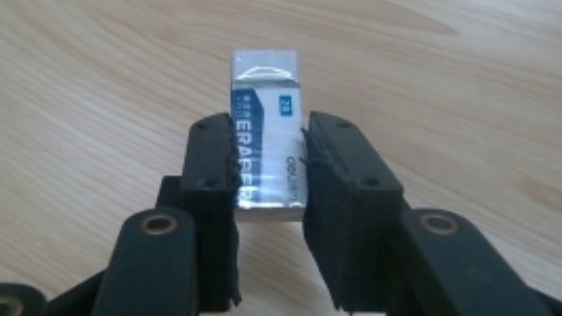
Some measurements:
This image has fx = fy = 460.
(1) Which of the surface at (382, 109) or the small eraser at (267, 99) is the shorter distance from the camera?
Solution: The small eraser at (267, 99), it seems.
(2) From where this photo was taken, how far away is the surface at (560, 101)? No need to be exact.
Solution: 17 centimeters from the camera.
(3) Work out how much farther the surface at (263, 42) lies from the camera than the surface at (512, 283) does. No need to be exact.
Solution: Around 11 centimeters deeper.
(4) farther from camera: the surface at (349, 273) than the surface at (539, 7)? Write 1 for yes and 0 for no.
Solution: 0
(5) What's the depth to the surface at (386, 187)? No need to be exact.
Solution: It's about 8 centimeters away.
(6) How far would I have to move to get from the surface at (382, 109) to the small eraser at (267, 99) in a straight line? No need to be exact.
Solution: My estimate is 8 centimeters.
